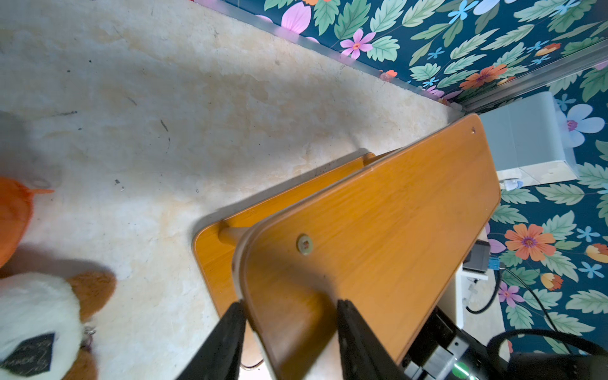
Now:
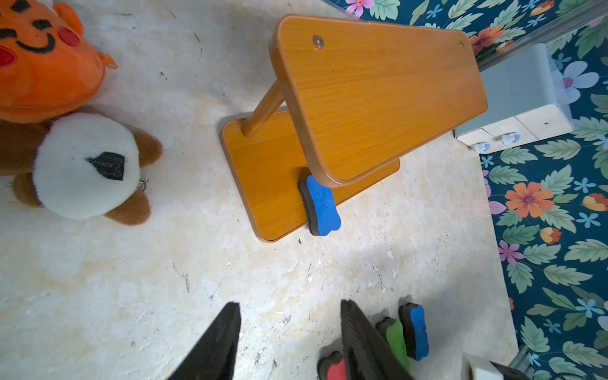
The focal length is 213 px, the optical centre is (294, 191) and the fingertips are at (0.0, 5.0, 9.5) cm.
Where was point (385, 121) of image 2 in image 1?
[392, 305]
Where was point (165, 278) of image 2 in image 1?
out of view
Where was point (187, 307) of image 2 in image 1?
out of view
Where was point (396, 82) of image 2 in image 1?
[405, 234]
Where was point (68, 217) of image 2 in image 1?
out of view
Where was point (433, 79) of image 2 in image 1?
[446, 198]
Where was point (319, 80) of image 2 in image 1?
[304, 306]
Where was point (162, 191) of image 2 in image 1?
[116, 337]
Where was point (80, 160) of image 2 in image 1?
out of view
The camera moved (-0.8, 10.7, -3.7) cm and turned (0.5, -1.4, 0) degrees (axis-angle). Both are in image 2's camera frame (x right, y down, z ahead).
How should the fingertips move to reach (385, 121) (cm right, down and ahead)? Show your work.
Same point in image 1: (392, 305)
Lens distortion: small
Corrected for the turn = (392, 305) rotated by (-0.5, 1.4, 0) degrees = (399, 309)
Disparity in y = 309 − 121 = 188 px
Pixels from centre = 309 − 191 = 118 px
Depth = (focal length × move down − pixels from centre × move ahead) ÷ disparity = (213 × 10.7 − 118 × (-3.7)) ÷ 188 = (2279.1 − (-436.6)) ÷ 188 = 2715.7 ÷ 188 = 14.4 cm
Right of the camera ≈ 6.2 cm
Down from the camera ≈ -4.5 cm
From the fingertips = (right, down, depth) − fingertips = (6.2, -4.5, 14.4) − (0.0, 5.0, 9.5) = (6.2, -9.5, 4.9) cm
Between the fingers? no
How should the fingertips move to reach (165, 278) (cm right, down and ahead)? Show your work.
Same point in image 1: out of view, so can't triangulate
Depth by eye ≈ 19.3 cm
Right of the camera ≈ -11.7 cm
Down from the camera ≈ 7.4 cm
From the fingertips = (right, down, depth) − fingertips = (-11.7, 7.4, 19.3) − (0.0, 5.0, 9.5) = (-11.7, 2.4, 9.8) cm
Between the fingers? no
